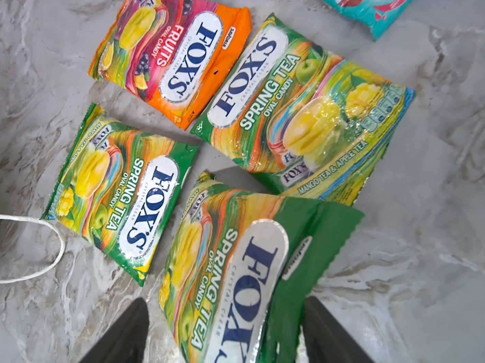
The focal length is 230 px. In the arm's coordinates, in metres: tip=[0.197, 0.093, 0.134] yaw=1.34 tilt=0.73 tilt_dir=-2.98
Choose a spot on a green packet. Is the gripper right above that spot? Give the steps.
Green packet: pixel (126, 168)
Where the gripper would land: (266, 263)
Gap right in the picture ≈ -0.134 m
Gap up in the picture ≈ 0.085 m
Picture right, in the arm's axes = (cos(yaw), sin(yaw)) = (cos(1.34), sin(1.34)) = (0.229, 0.973)
Picture up, in the arm's axes = (-sin(yaw), cos(yaw)) = (-0.973, 0.229)
Move = gap right × picture right + gap up × picture up = -0.134 × (0.229, 0.973) + 0.085 × (-0.973, 0.229) = (-0.113, -0.111) m
New position = tip + move = (0.197, 0.093) + (-0.113, -0.111) = (0.084, -0.018) m
Distance to move = √((-0.113)² + (-0.111)²) = 0.158 m
Lined up (within 0.02 m)? 0.158 ≥ 0.02, so no
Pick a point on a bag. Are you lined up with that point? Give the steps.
Bag: pixel (169, 49)
Where the gripper would land: (266, 263)
Gap right in the picture ≈ -0.090 m
Gap up in the picture ≈ 0.202 m
Picture right, in the arm's axes = (cos(yaw), sin(yaw)) = (cos(1.34), sin(1.34)) = (0.229, 0.973)
Picture up, in the arm's axes = (-sin(yaw), cos(yaw)) = (-0.973, 0.229)
Move = gap right × picture right + gap up × picture up = -0.090 × (0.229, 0.973) + 0.202 × (-0.973, 0.229) = (-0.217, -0.041) m
New position = tip + move = (0.197, 0.093) + (-0.217, -0.041) = (-0.020, 0.052) m
Distance to move = √((-0.217)² + (-0.041)²) = 0.221 m
Lined up (within 0.02 m)? 0.221 ≥ 0.02, so no
